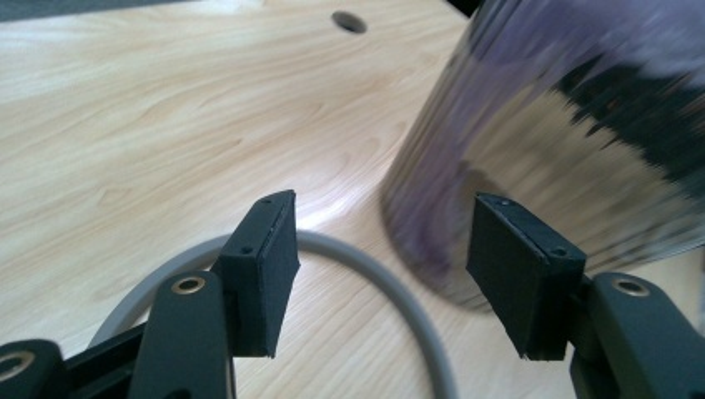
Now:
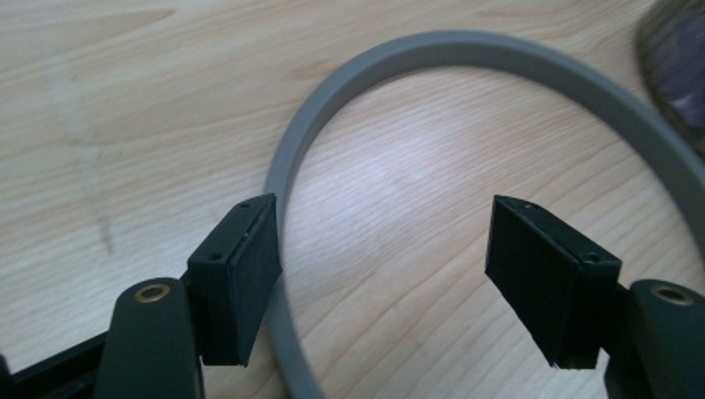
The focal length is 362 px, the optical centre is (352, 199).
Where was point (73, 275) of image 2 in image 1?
out of view
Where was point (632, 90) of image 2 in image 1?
[378, 239]
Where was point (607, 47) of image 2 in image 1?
[361, 207]
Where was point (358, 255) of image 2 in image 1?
out of view
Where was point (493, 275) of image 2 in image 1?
on the gripper
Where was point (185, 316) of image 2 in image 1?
on the gripper
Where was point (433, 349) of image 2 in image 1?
out of view
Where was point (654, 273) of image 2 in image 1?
[391, 388]
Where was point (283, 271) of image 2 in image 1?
out of view
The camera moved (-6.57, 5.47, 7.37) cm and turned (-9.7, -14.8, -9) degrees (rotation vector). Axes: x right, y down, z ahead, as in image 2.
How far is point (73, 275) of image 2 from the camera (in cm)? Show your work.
In image 1: out of view, so can't triangulate
Depth by eye ≈ 11.7 cm
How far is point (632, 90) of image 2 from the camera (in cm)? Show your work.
In image 1: (378, 239)
Lens distortion: small
Without the rotation = (378, 239) rotated by (9.7, 14.8, 9) degrees = (473, 189)
Parallax in x = 473 − 632 = -159 px
Pixels from centre = 473 − 352 = 121 px
Depth = (focal length × move right − pixels from centre × move ahead) ÷ parallax = (362 × (-6.57) − 121 × 7.37) ÷ (-159) = (-2378.34 − 891.77) ÷ (-159) = -3270.11 ÷ (-159) = 20.6 cm
